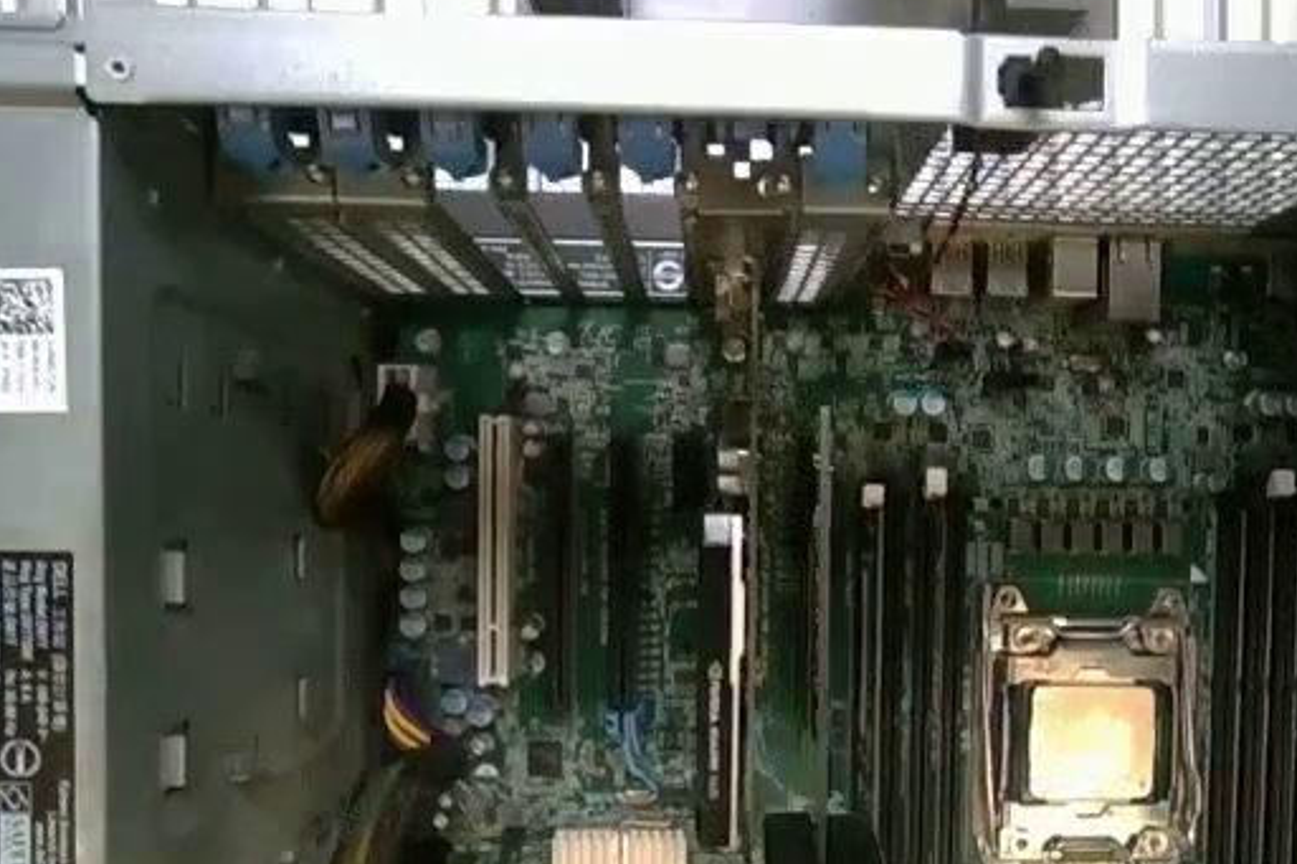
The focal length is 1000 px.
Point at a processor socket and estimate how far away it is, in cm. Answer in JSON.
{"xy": [1090, 779], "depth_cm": 33.4}
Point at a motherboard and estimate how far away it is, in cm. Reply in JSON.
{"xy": [892, 558], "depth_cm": 33.1}
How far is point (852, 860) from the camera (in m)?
0.131
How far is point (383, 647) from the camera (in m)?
0.326
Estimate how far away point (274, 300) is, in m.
0.251
